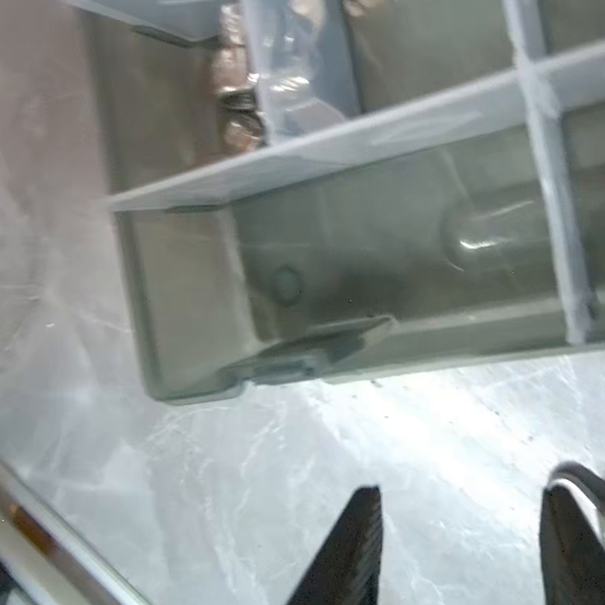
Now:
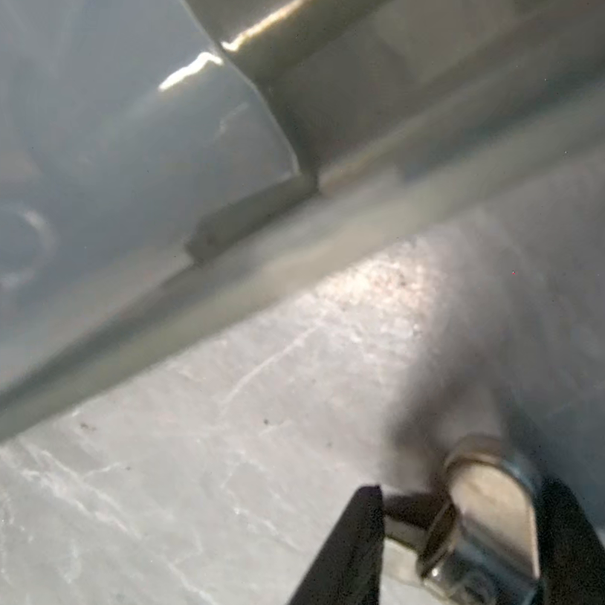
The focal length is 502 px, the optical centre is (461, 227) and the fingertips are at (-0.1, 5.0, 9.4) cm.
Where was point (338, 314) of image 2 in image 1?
[569, 364]
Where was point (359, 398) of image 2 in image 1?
[563, 414]
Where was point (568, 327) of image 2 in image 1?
out of view
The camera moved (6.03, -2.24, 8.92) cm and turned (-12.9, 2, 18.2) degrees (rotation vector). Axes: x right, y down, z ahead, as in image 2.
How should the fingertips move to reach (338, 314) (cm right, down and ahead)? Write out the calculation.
Same point in image 1: (569, 364)
Lens distortion: small
Corrected for the turn = (569, 364) rotated by (12.9, -2, -18.2) degrees = (567, 213)
Parallax in x = 567 - 338 = 229 px
Pixels from centre = 567 - 461 = 106 px
Depth = (focal length · move right - pixels from centre · move ahead) / parallax = (502 · 6.03 - 106 · 8.92) / 229 = (3027.06 - 945.52) / 229 = 2081.54 / 229 = 9.1 cm
Right of the camera = (x - centre x) · depth / focal length = (338 - 461) · 9.1 / 502 = -2.2 cm
Down from the camera = (y - centre y) · depth / focal length = (314 - 227) · 9.1 / 502 = 1.6 cm
From the fingertips = (right, down, depth) - fingertips = (-2.2, 1.6, 9.1) - (-0.1, 5.0, 9.4) = (-2.1, -3.4, -0.3) cm
If I closed now, would that point be between the fingertips? no
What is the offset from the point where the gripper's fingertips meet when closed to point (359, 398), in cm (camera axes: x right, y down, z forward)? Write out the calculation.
Same point in image 1: (563, 414)
Lens distortion: small
Corrected for the turn = (563, 414) rotated by (12.9, -2, -18.2) degrees = (574, 259)
Parallax in x = 574 - 359 = 215 px
Pixels from centre = 574 - 461 = 113 px
Depth = (focal length · move right - pixels from centre · move ahead) / parallax = (502 · 6.03 - 113 · 8.92) / 215 = (3027.06 - 1007.96) / 215 = 2019.1 / 215 = 9.4 cm
Right of the camera ≈ -1.9 cm
Down from the camera ≈ 3.0 cm
From the fingertips = (right, down, depth) - fingertips = (-1.9, 3.0, 9.4) - (-0.1, 5.0, 9.4) = (-1.8, -2.0, 0.0) cm
If I closed now, would that point be between the fingertips? no
